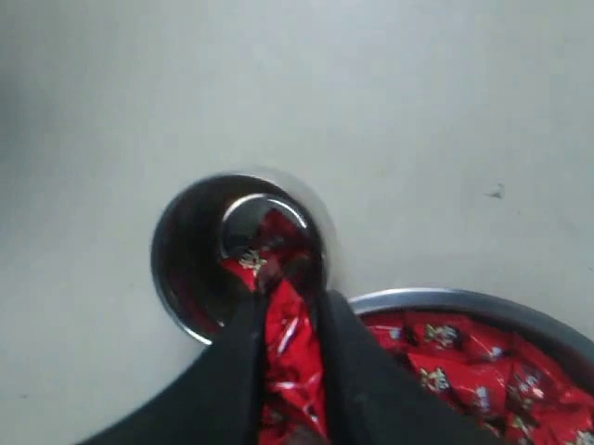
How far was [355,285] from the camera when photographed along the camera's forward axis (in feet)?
0.805

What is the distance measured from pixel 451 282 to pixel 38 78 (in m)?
0.252

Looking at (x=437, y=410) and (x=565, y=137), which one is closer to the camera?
(x=437, y=410)

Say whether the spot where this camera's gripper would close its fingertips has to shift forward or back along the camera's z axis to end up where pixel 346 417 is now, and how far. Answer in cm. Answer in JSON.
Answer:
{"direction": "back", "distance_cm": 4.9}

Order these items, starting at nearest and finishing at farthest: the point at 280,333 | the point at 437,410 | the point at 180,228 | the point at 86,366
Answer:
the point at 437,410, the point at 280,333, the point at 180,228, the point at 86,366

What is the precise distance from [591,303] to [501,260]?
1.93 inches

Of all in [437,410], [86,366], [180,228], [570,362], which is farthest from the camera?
[86,366]

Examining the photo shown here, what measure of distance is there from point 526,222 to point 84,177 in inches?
9.38

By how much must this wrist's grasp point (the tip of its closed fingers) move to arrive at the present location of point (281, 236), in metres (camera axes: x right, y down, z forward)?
(-0.006, -0.015, 0.106)

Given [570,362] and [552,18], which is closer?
[570,362]

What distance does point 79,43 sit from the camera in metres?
0.256

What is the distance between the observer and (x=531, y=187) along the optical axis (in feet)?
0.777

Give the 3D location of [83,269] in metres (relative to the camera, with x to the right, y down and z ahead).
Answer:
(-0.118, 0.037, 0.257)

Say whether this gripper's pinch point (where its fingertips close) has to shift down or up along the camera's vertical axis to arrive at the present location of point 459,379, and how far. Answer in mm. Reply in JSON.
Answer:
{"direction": "down", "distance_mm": 53}

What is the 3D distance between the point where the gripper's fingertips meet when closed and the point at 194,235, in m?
0.091

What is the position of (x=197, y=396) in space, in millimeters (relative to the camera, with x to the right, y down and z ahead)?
(-15, 30, 71)

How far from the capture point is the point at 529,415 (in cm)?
21.6

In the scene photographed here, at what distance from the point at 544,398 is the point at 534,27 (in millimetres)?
181

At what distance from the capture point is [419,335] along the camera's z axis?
22.1cm

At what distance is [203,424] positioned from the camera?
0.063m

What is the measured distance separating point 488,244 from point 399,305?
6.8cm

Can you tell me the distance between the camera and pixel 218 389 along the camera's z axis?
7.3cm

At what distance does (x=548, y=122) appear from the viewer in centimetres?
23.6

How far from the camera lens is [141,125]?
254 millimetres

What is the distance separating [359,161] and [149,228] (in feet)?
0.396

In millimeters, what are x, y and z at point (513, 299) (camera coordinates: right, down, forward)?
(113, 50, 238)

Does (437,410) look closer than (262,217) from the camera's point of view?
Yes
